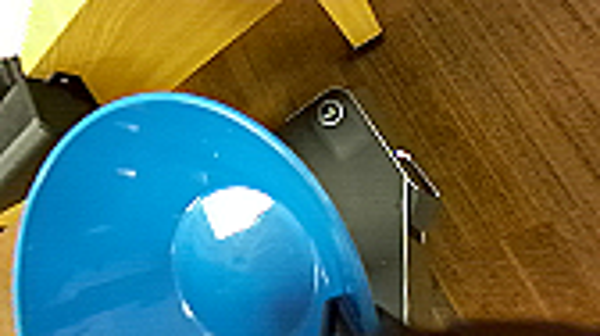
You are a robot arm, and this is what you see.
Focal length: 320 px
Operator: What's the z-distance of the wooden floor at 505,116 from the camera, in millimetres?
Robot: 769 millimeters.
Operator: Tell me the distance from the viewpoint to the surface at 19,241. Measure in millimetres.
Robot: 161 millimeters.
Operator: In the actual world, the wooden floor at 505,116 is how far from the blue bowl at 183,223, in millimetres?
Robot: 813 millimeters.
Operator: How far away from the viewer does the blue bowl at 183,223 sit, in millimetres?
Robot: 206 millimeters.
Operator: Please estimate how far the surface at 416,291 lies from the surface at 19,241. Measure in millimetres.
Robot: 618 millimeters.
